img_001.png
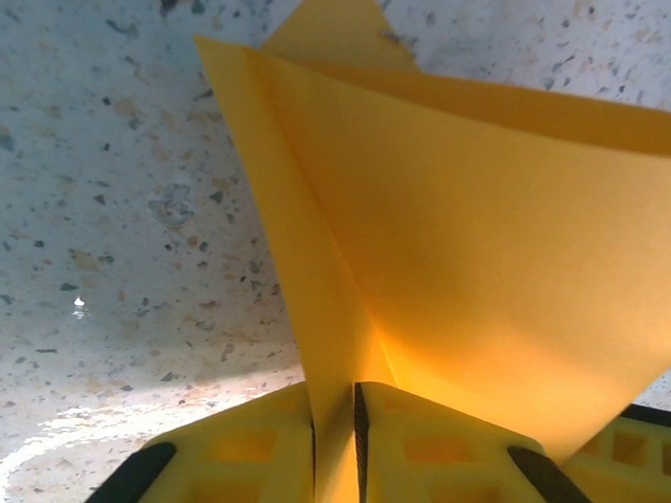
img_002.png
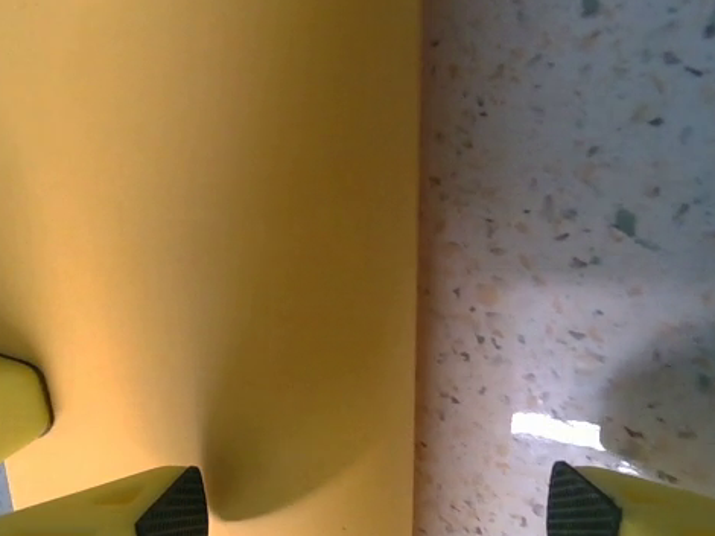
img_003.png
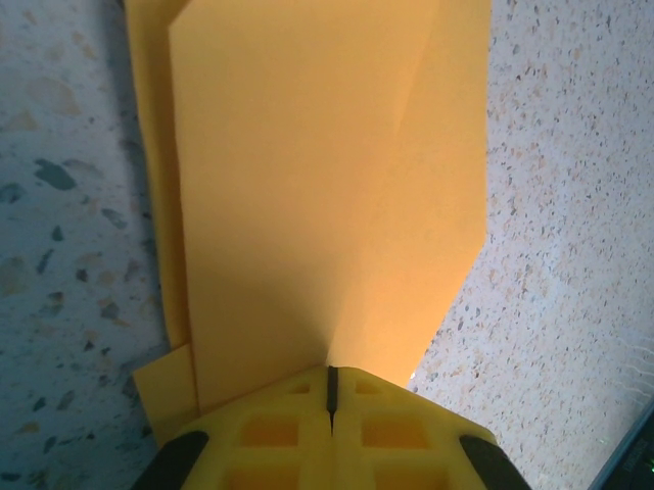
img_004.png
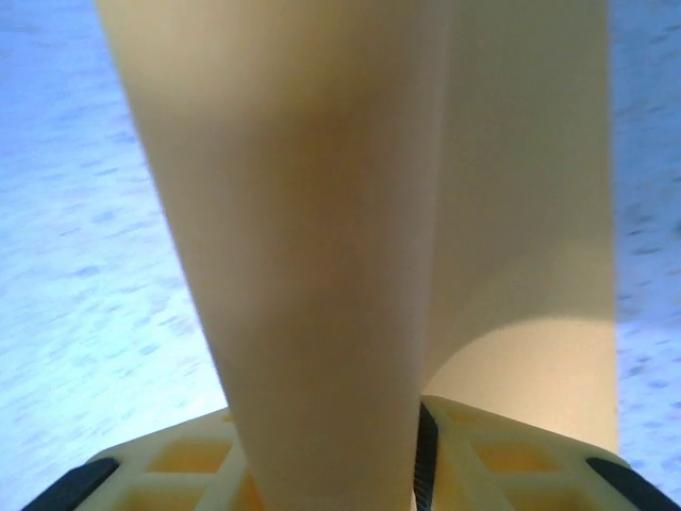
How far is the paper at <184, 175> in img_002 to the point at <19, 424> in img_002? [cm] approximately 6.7 centimeters
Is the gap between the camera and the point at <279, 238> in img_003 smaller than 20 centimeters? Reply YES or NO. YES
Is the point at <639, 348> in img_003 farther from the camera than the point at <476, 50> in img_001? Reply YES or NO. YES
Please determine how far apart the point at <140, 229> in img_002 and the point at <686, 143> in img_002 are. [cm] approximately 7.6 centimeters
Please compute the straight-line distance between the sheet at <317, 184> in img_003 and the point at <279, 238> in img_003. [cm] approximately 1.3 centimeters
